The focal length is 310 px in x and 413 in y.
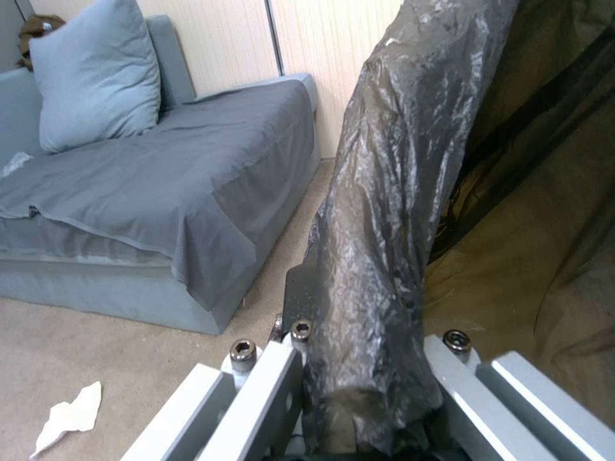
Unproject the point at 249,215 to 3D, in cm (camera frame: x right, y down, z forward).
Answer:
(-13.3, -3.6, 73.9)

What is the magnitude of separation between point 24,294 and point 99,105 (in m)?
0.559

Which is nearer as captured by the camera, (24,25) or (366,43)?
(366,43)

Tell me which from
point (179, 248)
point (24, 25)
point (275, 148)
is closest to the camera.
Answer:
point (179, 248)

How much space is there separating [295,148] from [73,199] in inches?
23.08

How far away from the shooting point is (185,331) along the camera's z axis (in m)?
0.792

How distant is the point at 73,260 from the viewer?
31.34 inches

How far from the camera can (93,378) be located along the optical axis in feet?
2.431

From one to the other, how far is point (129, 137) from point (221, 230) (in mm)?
668

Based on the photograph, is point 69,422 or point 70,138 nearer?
point 69,422

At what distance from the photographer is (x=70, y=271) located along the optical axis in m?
0.892

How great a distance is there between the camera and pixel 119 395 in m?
0.688

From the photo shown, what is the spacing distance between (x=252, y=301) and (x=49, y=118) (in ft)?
3.543

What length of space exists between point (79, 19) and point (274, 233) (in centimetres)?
96.8

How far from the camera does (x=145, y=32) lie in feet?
3.656

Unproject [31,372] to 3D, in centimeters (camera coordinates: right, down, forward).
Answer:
(-71.5, 26.5, 81.0)

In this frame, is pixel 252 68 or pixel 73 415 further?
pixel 252 68

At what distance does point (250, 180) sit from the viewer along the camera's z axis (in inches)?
29.48

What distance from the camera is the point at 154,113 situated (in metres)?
1.105

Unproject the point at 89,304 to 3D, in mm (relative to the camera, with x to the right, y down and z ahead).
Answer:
(-655, 154, 941)

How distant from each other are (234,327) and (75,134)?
36.59 inches

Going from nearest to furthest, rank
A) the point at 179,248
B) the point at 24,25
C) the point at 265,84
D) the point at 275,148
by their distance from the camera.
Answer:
the point at 179,248 → the point at 275,148 → the point at 265,84 → the point at 24,25

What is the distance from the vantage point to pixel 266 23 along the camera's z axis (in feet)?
3.657
